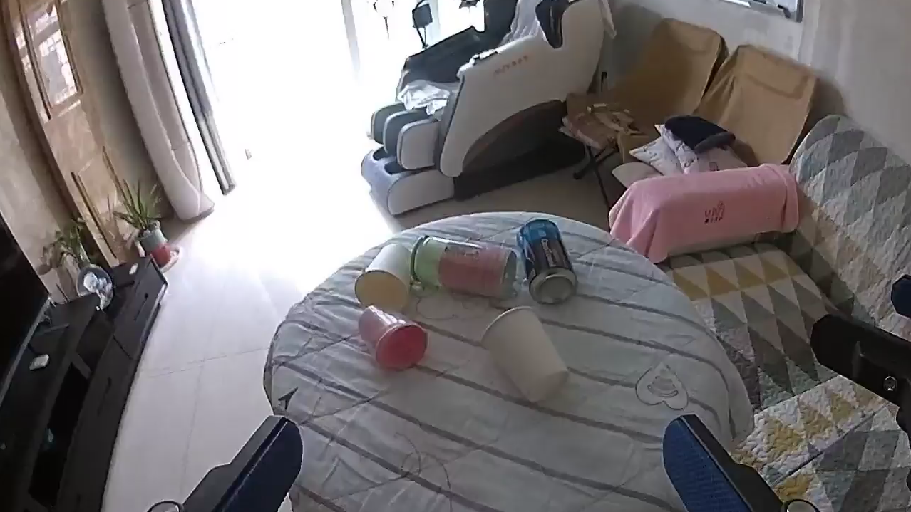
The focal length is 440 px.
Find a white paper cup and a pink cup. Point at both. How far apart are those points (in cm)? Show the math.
White paper cup: at (525, 353), depth ≈ 45.9 cm
Pink cup: at (392, 337), depth ≈ 49.2 cm
Gap across the image ≈ 14.8 cm
Depth gap = 49.2 - 45.9 = 3.3 cm
Total distance = sqrt(gap across the image^2 + depth gap^2) = sqrt(14.8^2 + 3.3^2) = 15.2 cm
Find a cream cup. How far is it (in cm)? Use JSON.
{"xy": [384, 276], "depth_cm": 55.2}
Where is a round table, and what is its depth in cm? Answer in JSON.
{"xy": [489, 465], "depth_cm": 41.8}
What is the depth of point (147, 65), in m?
1.700
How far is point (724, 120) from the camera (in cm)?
147.6
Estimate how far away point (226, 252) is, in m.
2.026
